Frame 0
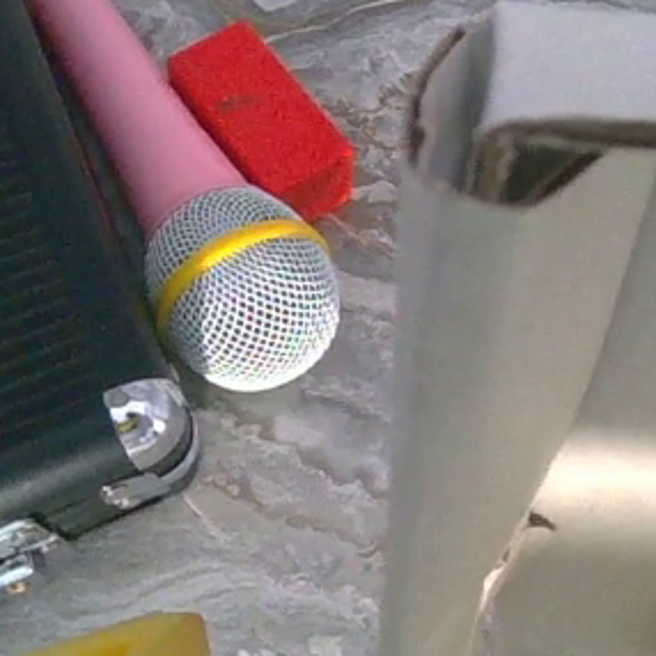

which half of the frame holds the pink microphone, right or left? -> left
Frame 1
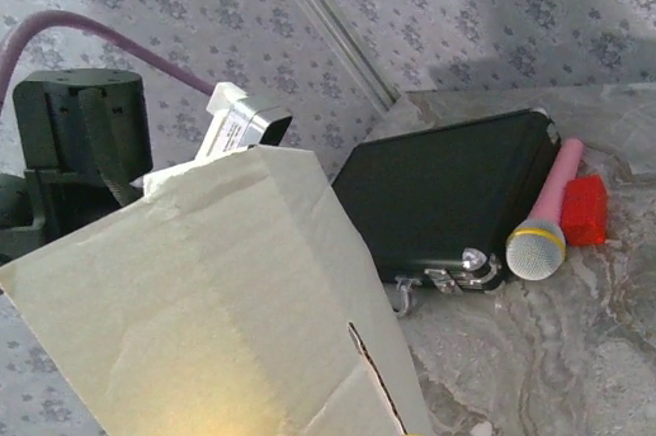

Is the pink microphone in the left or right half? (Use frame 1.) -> right
